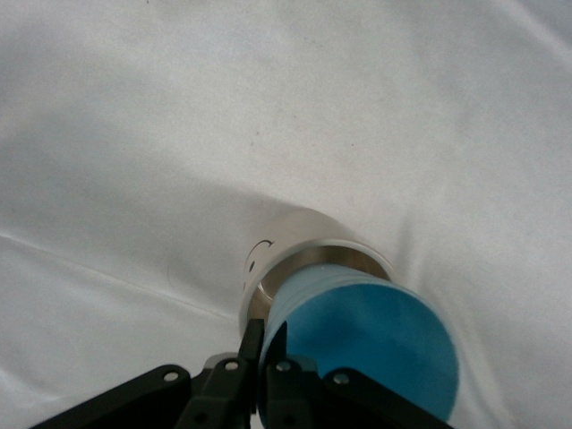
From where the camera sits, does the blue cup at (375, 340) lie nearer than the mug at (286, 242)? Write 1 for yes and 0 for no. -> 1
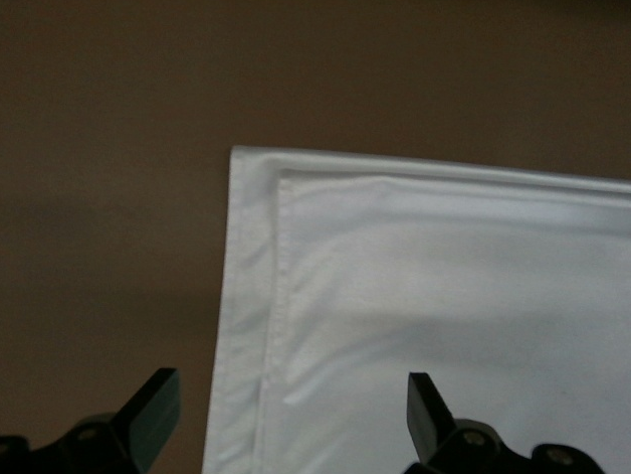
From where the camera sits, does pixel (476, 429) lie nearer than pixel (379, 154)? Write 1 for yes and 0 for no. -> 1
